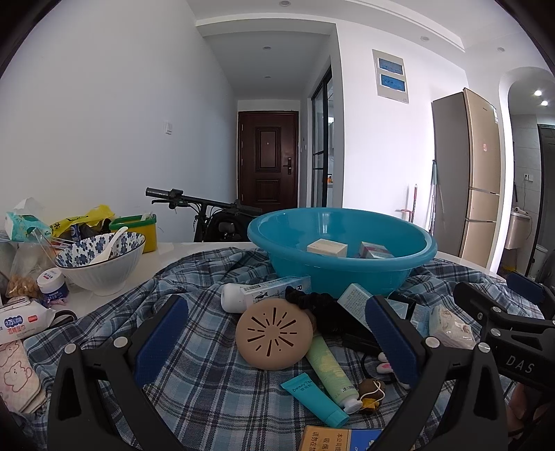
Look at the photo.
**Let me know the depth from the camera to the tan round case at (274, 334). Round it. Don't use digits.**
twenty centimetres

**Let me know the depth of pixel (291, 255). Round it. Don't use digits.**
twenty-five centimetres

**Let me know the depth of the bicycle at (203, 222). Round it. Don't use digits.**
eighty-two centimetres

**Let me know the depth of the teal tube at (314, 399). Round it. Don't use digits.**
fourteen centimetres

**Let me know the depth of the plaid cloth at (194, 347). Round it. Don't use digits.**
twenty centimetres

